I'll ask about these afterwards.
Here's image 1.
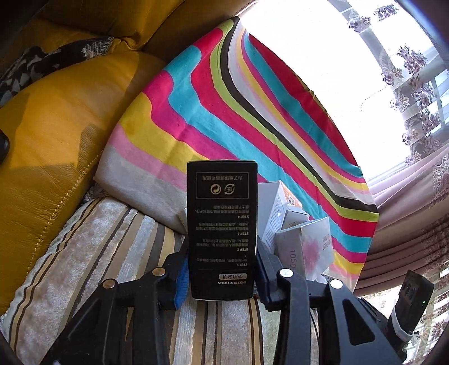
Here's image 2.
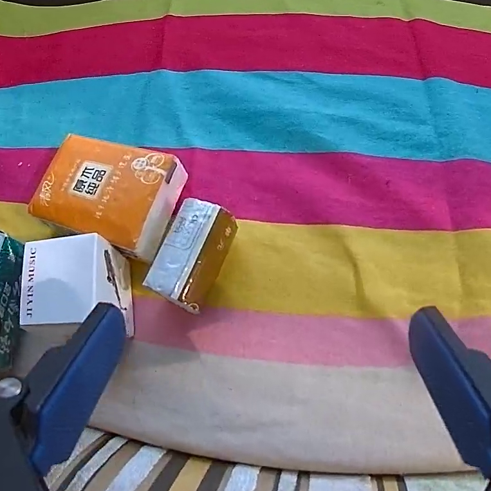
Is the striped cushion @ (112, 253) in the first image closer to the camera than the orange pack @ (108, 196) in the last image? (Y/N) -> Y
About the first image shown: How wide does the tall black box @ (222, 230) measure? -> 37 mm
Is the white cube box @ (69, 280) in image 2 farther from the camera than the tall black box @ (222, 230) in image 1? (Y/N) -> Y
